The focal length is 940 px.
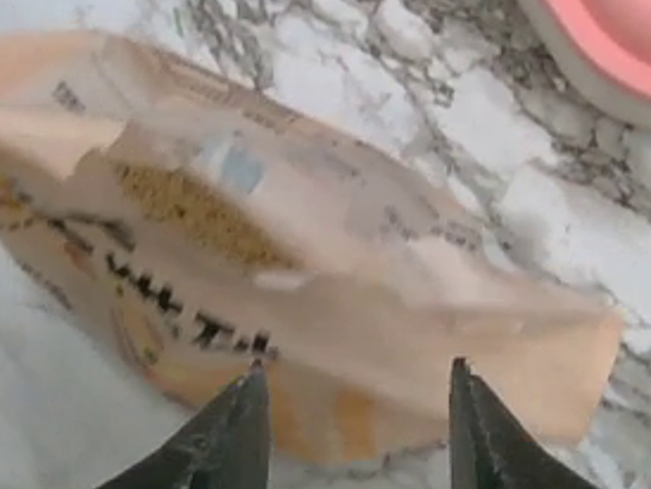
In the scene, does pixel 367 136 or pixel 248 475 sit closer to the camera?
pixel 248 475

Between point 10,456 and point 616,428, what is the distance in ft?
0.88

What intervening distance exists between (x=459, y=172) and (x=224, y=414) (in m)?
0.34

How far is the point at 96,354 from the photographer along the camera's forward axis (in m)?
0.43

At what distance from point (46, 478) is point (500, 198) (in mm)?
241

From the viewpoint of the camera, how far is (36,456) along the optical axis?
1.359ft

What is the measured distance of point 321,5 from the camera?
48.3 cm

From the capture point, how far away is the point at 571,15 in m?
0.38

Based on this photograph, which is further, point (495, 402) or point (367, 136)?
point (367, 136)

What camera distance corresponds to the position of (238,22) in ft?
1.58

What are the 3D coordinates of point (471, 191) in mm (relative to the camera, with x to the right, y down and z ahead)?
(70, -25, 445)

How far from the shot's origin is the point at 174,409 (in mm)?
417

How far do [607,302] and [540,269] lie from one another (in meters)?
0.03

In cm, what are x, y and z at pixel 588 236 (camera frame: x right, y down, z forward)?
(12.4, -0.4, 43.4)

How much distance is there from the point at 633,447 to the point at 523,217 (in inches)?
4.61

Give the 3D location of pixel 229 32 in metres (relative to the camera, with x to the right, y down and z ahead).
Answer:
(-0.048, -0.107, 0.481)

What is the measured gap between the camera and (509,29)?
0.47 metres

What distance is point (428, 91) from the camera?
18.26 inches

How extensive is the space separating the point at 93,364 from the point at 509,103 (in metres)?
0.23

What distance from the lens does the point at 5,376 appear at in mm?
427
